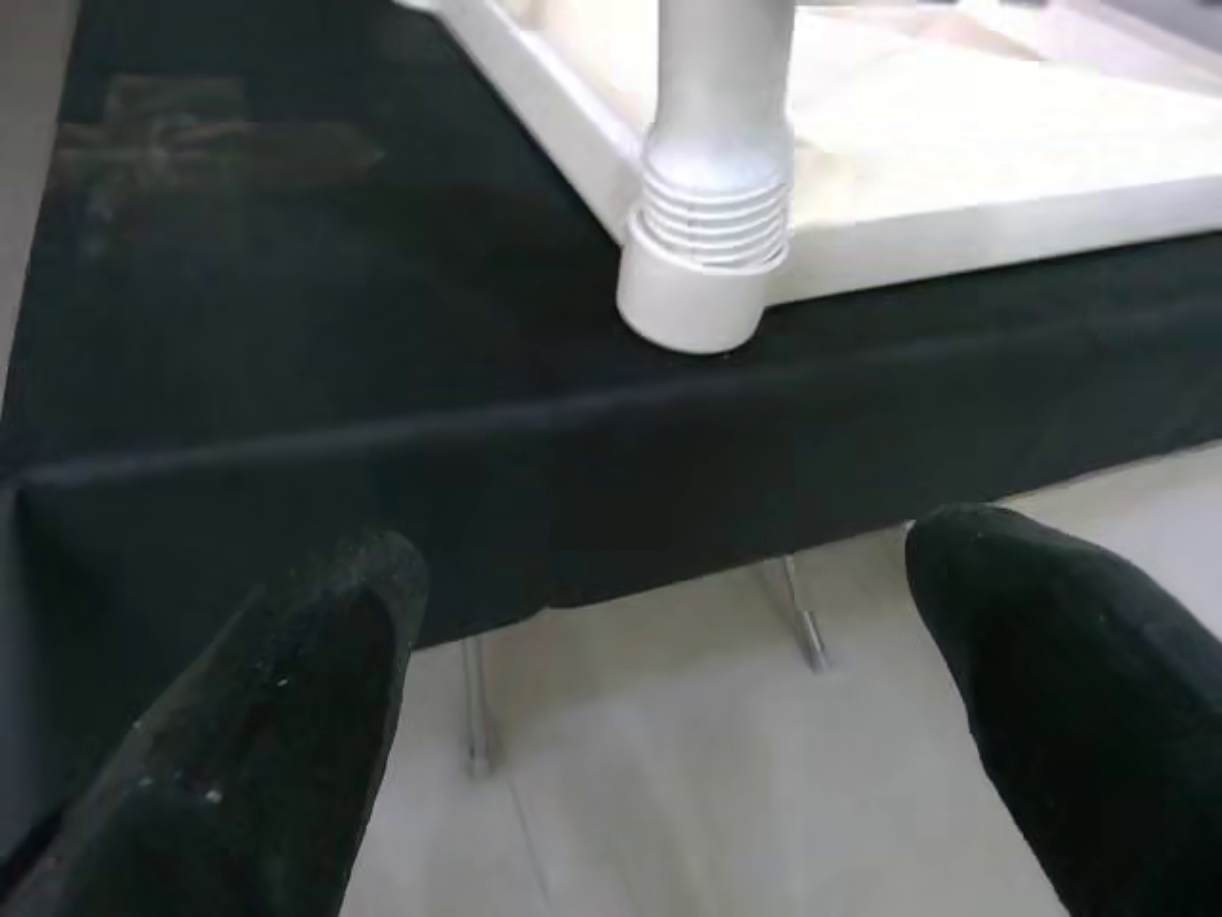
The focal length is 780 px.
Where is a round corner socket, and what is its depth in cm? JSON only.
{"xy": [692, 306], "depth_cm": 25.3}
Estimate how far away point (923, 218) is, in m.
0.291
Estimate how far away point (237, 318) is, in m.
0.251
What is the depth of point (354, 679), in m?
0.075
